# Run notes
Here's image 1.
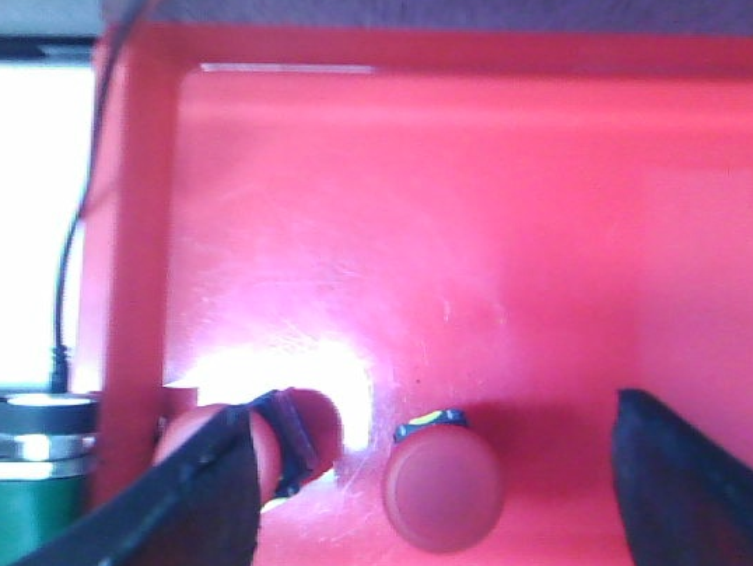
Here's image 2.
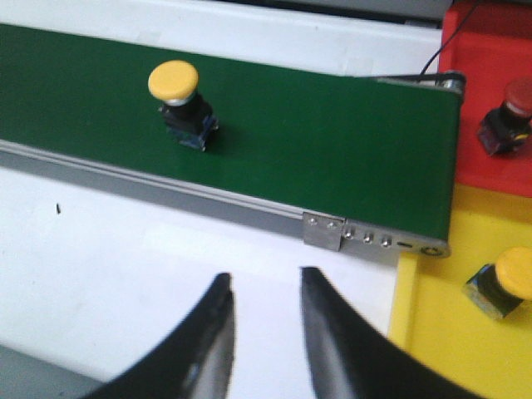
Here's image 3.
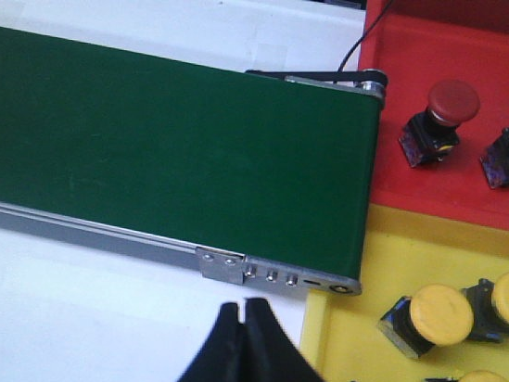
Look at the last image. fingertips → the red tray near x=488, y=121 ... 400 mm.
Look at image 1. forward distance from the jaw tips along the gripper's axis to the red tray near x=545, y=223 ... 190 mm.
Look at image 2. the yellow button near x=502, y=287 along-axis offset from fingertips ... 156 mm.
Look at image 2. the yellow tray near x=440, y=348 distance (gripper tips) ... 275 mm.
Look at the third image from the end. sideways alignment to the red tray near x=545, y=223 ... Right: 47 mm.
